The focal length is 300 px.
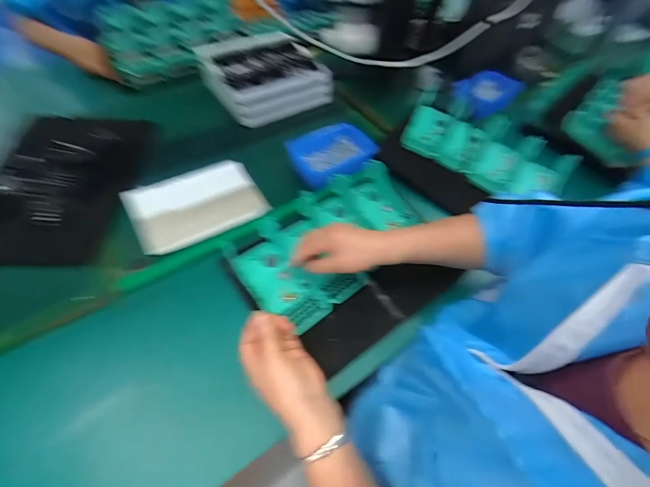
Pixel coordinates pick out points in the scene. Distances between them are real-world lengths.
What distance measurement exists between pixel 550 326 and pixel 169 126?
72.7cm

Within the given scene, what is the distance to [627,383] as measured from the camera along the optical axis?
0.546ft

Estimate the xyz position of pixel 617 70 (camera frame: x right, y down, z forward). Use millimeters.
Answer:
(997, -590, 1041)

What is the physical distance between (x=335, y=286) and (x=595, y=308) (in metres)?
0.326

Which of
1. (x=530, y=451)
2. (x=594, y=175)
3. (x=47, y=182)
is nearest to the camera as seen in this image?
(x=530, y=451)

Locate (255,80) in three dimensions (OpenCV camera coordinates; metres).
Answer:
(-0.146, -0.343, 0.639)

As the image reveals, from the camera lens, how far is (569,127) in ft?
2.309

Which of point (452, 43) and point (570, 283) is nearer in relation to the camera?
point (570, 283)

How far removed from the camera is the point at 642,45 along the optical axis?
1.057 metres

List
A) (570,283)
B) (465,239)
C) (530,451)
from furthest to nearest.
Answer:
(465,239) > (570,283) > (530,451)

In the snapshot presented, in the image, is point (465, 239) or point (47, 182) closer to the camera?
point (465, 239)

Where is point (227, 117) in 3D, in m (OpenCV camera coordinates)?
(-0.211, -0.274, 0.661)

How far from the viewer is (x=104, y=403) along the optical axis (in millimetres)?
421

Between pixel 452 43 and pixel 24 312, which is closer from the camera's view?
pixel 24 312

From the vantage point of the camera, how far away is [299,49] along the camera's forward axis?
0.715 m

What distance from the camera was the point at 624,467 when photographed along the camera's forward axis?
0.455 ft

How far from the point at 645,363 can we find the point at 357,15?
933 mm

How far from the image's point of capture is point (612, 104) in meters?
0.745

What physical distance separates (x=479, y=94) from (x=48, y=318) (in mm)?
929

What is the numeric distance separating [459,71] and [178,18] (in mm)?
711

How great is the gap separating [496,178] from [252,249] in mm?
512

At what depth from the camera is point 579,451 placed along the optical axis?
0.502ft

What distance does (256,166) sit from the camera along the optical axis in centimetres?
69.0
